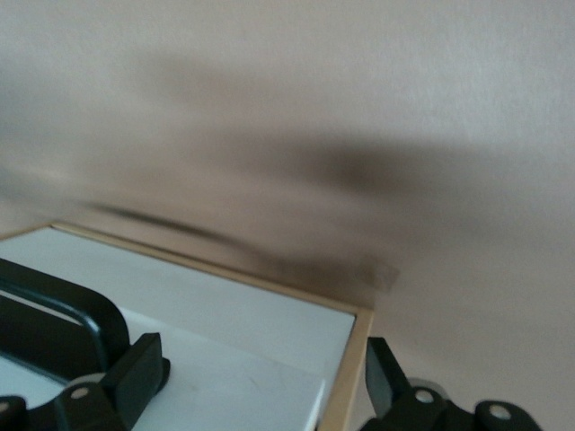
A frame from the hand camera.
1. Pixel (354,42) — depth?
about 22.0 cm
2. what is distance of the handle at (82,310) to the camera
about 14.8 cm
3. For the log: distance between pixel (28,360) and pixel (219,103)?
about 19.9 cm
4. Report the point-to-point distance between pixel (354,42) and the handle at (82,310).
about 21.2 cm
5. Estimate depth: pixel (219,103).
about 26.3 cm
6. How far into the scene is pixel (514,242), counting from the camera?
about 21.9 cm
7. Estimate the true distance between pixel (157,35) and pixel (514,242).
about 29.4 cm
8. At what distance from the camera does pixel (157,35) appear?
about 26.6 cm
